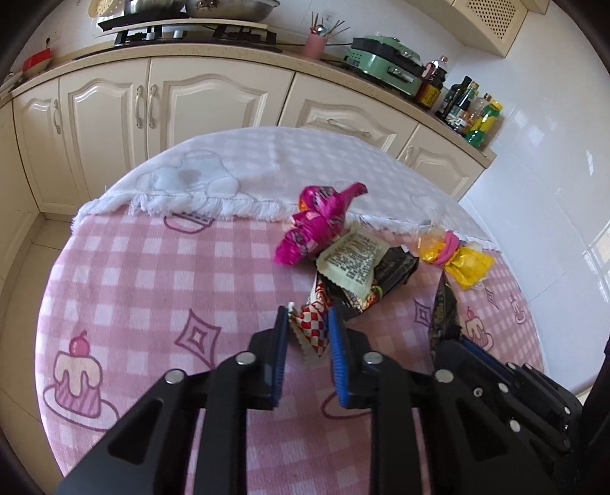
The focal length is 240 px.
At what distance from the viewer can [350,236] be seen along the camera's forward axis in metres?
0.173

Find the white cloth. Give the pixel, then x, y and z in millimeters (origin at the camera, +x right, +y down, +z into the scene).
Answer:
[267, 168], at (-38, -83, 211)

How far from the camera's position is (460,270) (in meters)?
0.196

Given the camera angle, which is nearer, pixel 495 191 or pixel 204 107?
pixel 204 107

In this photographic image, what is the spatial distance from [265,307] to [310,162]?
0.178 metres

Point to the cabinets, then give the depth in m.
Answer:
[160, 107], 0.475 m

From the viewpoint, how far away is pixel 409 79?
0.569 meters

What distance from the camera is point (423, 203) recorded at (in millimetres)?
286

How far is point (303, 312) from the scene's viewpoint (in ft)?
0.394

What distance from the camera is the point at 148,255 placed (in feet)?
0.395

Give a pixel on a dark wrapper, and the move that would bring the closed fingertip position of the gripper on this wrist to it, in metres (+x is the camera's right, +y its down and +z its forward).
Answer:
[394,272], offset (0.062, -0.022, 0.027)

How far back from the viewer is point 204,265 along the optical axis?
131 millimetres

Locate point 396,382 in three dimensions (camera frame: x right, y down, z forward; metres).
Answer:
(0.029, 0.041, 0.064)

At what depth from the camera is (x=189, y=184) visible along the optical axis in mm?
164

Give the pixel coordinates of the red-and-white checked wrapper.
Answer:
(313, 330)

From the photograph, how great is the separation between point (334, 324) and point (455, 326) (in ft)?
0.268

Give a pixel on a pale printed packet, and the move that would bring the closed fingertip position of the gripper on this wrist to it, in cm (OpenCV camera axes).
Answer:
[352,263], offset (2.9, -2.9, 1.8)

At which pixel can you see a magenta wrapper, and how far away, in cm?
(316, 225), 14.1 cm

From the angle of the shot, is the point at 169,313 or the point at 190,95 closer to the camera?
the point at 169,313

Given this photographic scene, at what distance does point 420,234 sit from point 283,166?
0.150 m

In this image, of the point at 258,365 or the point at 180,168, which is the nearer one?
the point at 258,365

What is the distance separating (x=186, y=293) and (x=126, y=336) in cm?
4.4

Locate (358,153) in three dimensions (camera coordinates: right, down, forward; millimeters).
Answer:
(75, -147, 313)
